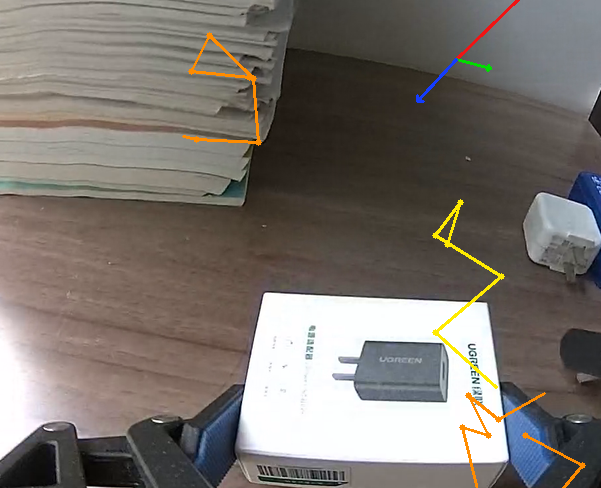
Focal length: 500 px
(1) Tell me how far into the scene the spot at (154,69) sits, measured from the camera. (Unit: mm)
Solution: 213
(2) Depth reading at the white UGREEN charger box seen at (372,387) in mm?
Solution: 129
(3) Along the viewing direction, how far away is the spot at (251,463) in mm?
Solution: 123
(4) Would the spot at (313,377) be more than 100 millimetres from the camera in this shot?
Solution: yes
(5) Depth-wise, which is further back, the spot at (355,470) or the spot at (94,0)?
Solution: spot at (94,0)
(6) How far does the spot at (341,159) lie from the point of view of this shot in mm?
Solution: 324
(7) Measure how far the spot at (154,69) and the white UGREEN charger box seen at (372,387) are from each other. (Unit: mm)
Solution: 170
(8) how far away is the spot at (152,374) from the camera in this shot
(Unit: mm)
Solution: 190
